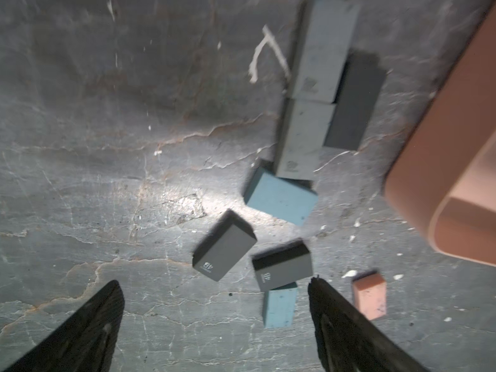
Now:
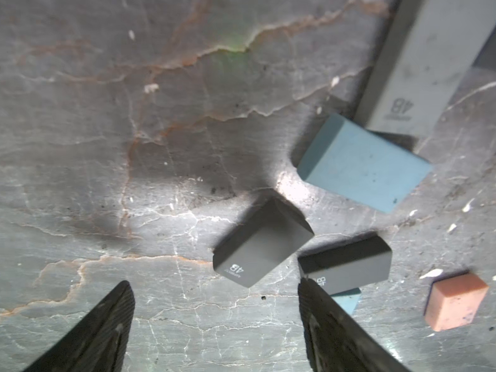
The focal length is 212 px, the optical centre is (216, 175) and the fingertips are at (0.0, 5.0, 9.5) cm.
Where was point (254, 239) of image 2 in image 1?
[219, 244]
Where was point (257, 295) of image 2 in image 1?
[225, 292]
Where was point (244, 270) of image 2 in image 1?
[213, 267]
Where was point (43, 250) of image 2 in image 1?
[74, 254]
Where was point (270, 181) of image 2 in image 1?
[228, 206]
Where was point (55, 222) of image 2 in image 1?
[87, 233]
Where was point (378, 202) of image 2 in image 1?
[292, 218]
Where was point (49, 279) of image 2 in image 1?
[73, 278]
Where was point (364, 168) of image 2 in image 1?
[279, 198]
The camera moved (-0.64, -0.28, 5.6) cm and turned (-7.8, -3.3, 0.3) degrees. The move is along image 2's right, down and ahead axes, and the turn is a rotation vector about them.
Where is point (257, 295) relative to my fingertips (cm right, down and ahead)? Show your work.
In image 1: (225, 292)
Lens distortion: small
Without the rotation = (225, 292) rotated by (7.8, 3.3, -0.3) degrees = (237, 257)
Shift in y = 257 − 295 = -38 px
Pixels from centre = 257 − 175 = 82 px
Depth = (focal length × move down − pixels from centre × move ahead) ÷ shift = (212 × (-0.28) − 82 × 5.6) ÷ (-38) = (-59.36 − 459.2) ÷ (-38) = -518.56 ÷ (-38) = 13.6 cm
Right of the camera ≈ 2.6 cm
Down from the camera ≈ 7.2 cm
Offset = (right, down, depth) − fingertips = (2.6, 7.2, 13.6) − (0.0, 5.0, 9.5) = (2.6, 2.2, 4.1) cm
Is that point where the fingertips would close? no
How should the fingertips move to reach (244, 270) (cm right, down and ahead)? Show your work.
In image 1: (213, 267)
Lens distortion: small
Without the rotation = (213, 267) rotated by (7.8, 3.3, -0.3) degrees = (225, 234)
Shift in y = 234 − 270 = -36 px
Pixels from centre = 234 − 175 = 59 px
Depth = (focal length × move down − pixels from centre × move ahead) ÷ shift = (212 × (-0.28) − 59 × 5.6) ÷ (-36) = (-59.36 − 330.4) ÷ (-36) = -389.76 ÷ (-36) = 10.8 cm
Right of the camera ≈ 1.4 cm
Down from the camera ≈ 4.5 cm
Offset = (right, down, depth) − fingertips = (1.4, 4.5, 10.8) − (0.0, 5.0, 9.5) = (1.4, -0.5, 1.3) cm
Is that point where the fingertips would close? maybe
